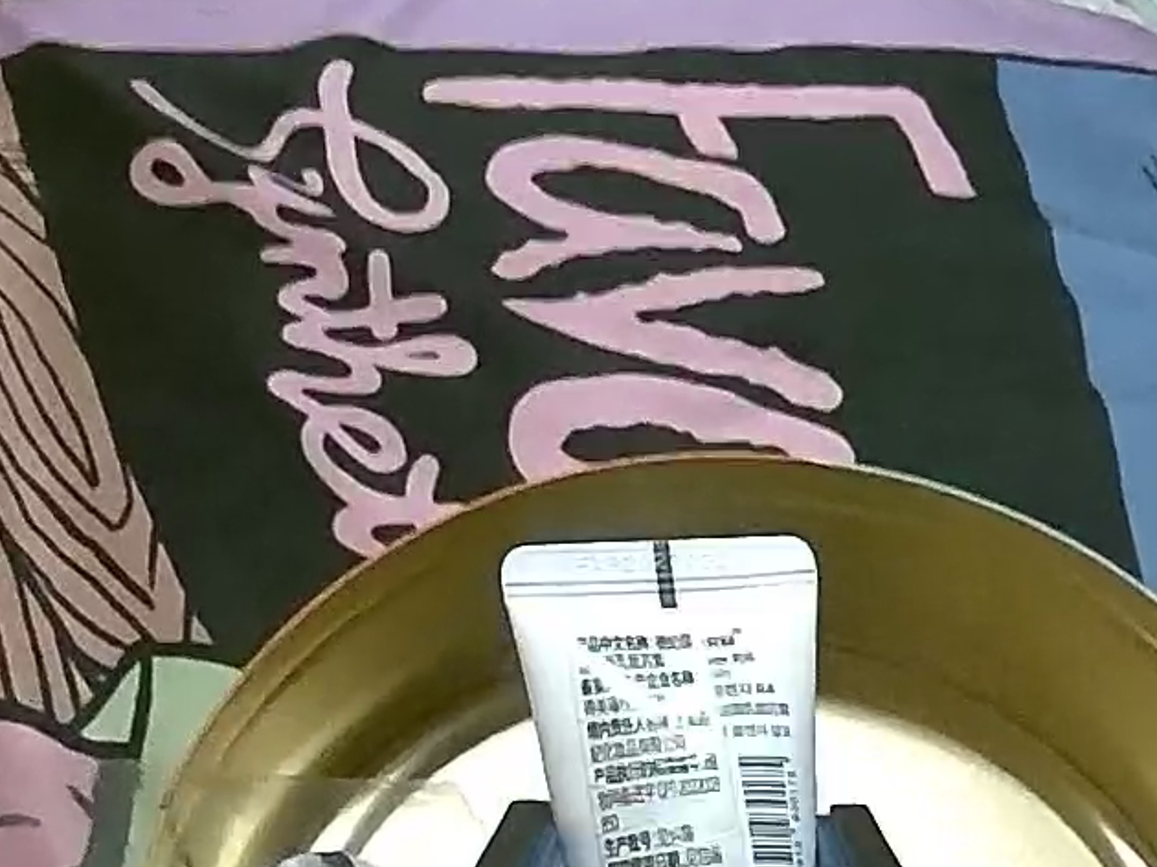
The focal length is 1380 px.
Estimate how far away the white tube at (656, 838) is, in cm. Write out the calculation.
True size: about 2.4 cm
Endpoints: (562, 842), (812, 833)
Apparent size = sqrt((812 - 562)^2 + (842 - 833)^2) = 250 px
Depth = focal length * true size / apparent size = 1380 * 2.4 / 250 = 13.2 cm
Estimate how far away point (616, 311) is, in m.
0.540
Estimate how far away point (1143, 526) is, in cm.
47.8
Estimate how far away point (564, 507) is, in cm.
36.6
